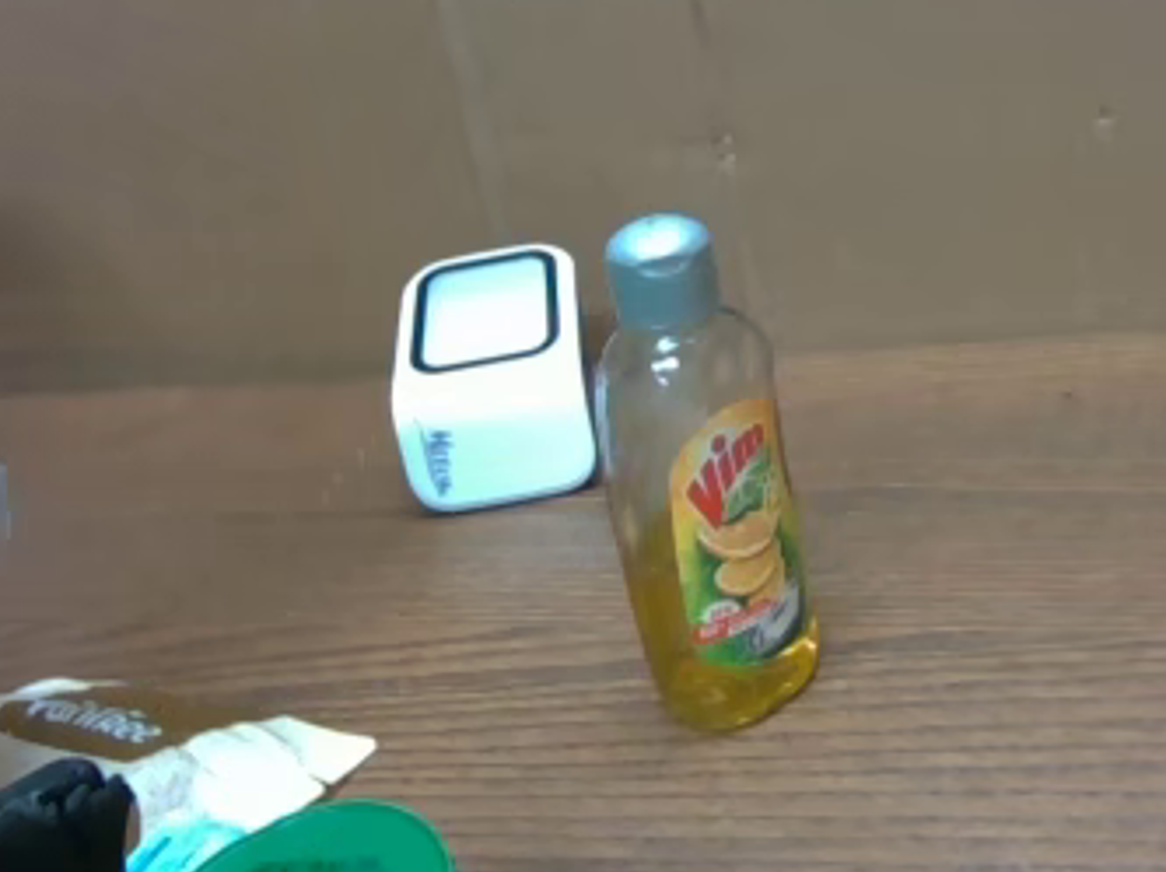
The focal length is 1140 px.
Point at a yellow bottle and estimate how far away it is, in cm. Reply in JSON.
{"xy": [684, 376], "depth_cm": 33.0}
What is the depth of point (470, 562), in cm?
49.5
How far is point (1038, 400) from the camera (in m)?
0.541
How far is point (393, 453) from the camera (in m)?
0.611
